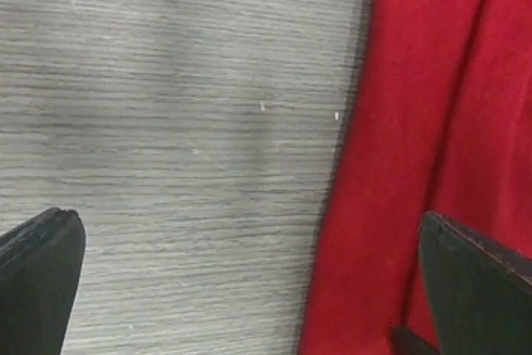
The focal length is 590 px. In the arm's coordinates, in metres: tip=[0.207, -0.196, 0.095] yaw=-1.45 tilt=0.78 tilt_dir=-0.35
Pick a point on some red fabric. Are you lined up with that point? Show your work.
Red fabric: pixel (531, 63)
Going straight down, the gripper lands at: (164, 163)
Error right in the picture ≈ 0.175 m
Error up in the picture ≈ 0.036 m
Picture right, in the arm's axes = (cos(yaw), sin(yaw)) = (cos(-1.45), sin(-1.45)) = (0.121, -0.993)
Picture up, in the arm's axes = (-sin(yaw), cos(yaw)) = (0.993, 0.121)
Move = error right · picture right + error up · picture up = 0.175 · (0.121, -0.993) + 0.036 · (0.993, 0.121) = (0.057, -0.169) m
Goal = tip + move = (0.207, -0.196) + (0.057, -0.169) = (0.264, -0.365) m
Length of the move = √(0.057² + (-0.169)²) = 0.178 m
Lined up (within 0.02 m)? 0.178 ≥ 0.02, so no
